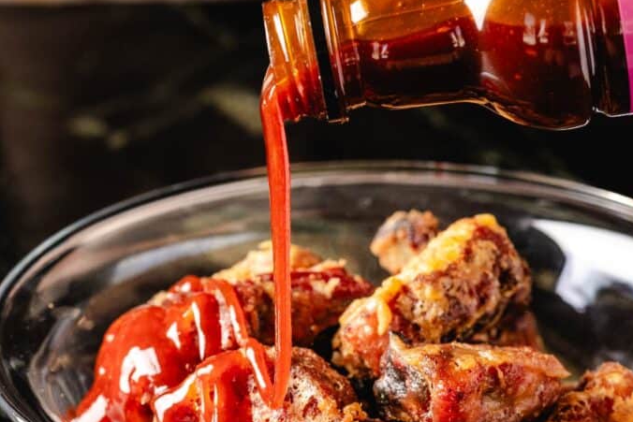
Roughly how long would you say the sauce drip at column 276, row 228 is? Around 9.7 centimetres
